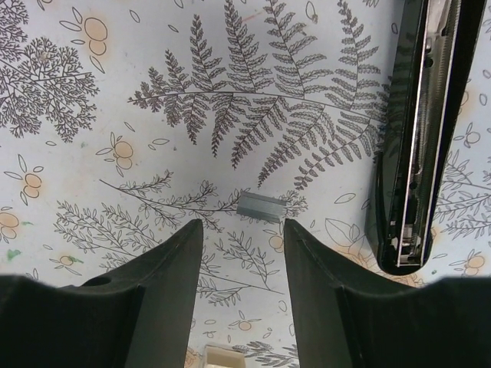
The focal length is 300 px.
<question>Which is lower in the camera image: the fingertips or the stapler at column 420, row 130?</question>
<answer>In the camera image, the fingertips appear lower than the stapler at column 420, row 130.</answer>
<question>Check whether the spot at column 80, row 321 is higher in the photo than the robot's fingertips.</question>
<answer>Nope.</answer>
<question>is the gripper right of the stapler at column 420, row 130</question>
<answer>nope</answer>
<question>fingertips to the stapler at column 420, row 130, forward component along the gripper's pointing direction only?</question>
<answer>22 mm ahead.</answer>
